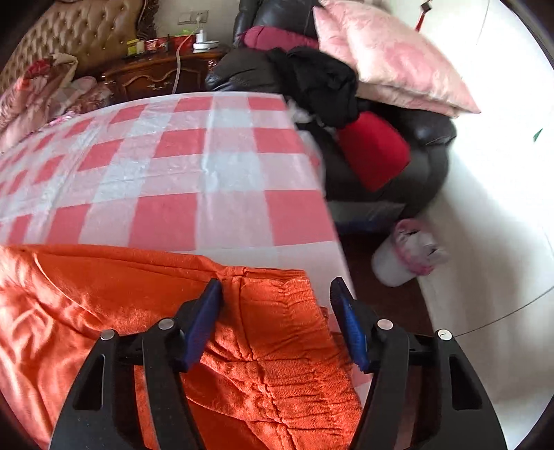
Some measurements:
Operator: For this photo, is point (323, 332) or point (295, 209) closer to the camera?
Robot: Looks like point (323, 332).
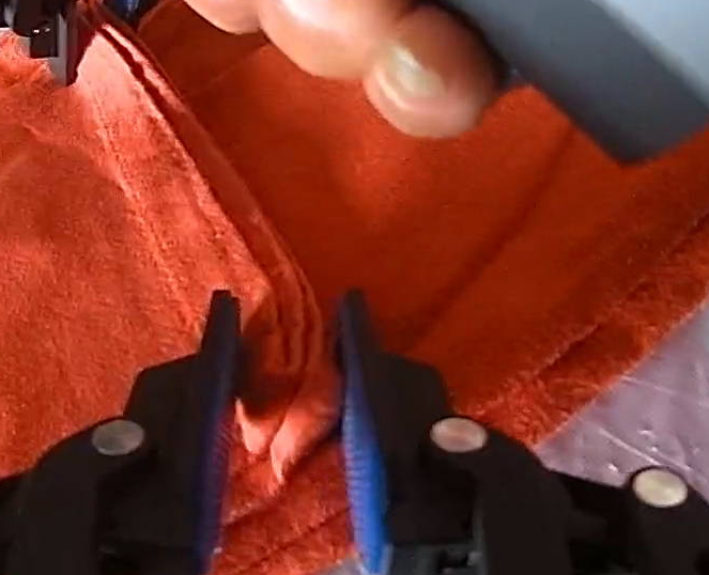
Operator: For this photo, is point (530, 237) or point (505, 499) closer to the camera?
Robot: Looks like point (505, 499).
